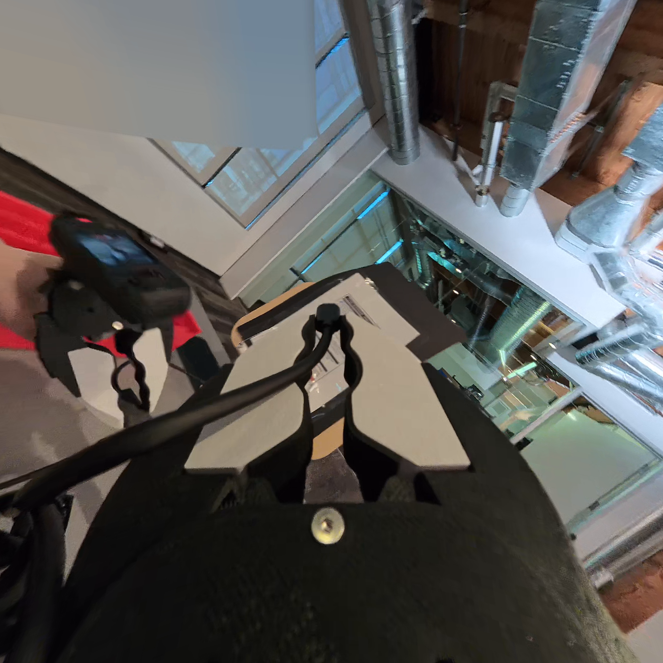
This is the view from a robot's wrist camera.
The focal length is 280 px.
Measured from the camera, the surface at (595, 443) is 3.29 m away.
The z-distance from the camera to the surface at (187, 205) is 2.89 m.
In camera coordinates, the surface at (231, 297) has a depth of 3.60 m.
